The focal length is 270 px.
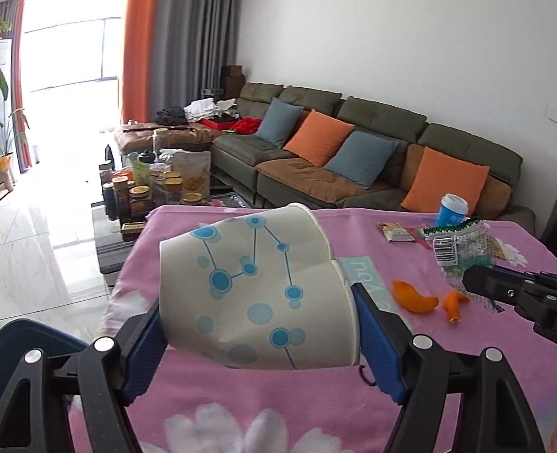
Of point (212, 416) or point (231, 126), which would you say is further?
point (231, 126)

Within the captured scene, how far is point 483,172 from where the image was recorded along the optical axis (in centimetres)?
113.6

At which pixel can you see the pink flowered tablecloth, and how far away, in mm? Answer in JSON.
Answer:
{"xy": [241, 396], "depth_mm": 186}

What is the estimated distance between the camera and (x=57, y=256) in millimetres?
1250

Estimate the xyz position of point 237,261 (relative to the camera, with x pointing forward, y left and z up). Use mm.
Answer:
(102, 15, -13)

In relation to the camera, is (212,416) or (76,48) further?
(76,48)

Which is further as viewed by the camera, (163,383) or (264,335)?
(163,383)

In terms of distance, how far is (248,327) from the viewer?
86 millimetres

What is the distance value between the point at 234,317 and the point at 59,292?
1.49 m

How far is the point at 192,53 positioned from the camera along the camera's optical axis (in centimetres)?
298.3

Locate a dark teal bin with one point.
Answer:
(11, 370)

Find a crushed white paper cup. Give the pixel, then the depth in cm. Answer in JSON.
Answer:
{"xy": [255, 286], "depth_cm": 9.6}

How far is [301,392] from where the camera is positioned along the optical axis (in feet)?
0.64

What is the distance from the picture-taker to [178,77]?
121.17 inches

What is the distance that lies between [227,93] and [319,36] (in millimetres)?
1547

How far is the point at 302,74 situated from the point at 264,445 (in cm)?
289.5

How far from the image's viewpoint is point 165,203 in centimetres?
99.6

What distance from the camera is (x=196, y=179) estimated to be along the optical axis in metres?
1.09

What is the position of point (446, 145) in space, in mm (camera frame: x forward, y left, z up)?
(1407, -1058, 489)

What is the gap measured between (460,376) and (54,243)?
200.4 cm
